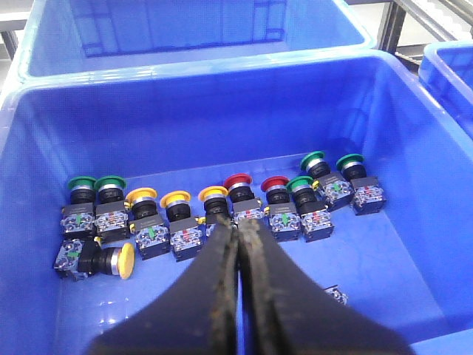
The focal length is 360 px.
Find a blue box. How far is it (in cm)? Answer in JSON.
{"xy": [76, 40], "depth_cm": 63.6}
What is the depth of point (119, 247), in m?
0.40
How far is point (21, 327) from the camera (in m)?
0.30
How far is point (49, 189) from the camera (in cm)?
40.2
